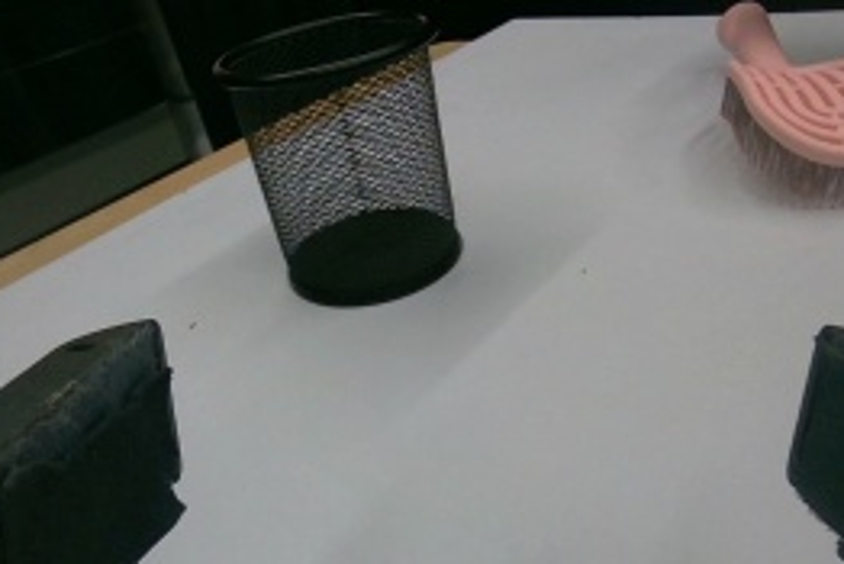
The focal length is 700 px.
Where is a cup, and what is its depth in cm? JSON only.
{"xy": [346, 149], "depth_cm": 26.6}
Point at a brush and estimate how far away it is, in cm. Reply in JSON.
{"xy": [829, 104], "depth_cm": 30.3}
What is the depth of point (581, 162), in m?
0.390
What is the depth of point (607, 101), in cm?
46.2
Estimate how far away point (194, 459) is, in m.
0.242
